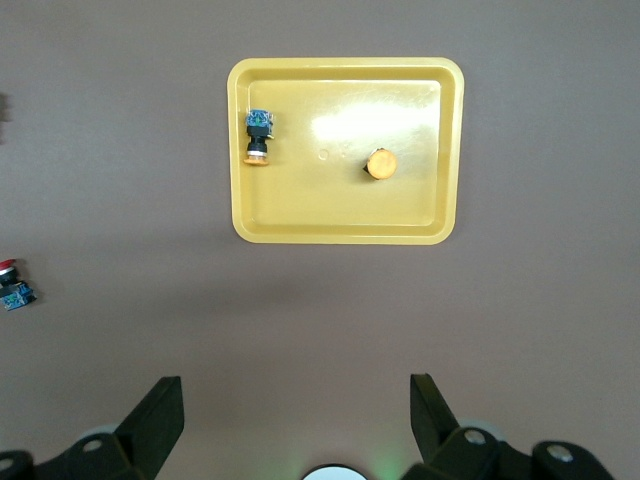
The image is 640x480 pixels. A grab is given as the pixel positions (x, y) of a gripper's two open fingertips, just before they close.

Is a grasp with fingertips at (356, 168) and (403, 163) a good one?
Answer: Yes

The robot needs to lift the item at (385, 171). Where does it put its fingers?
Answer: [[378, 185], [380, 142]]

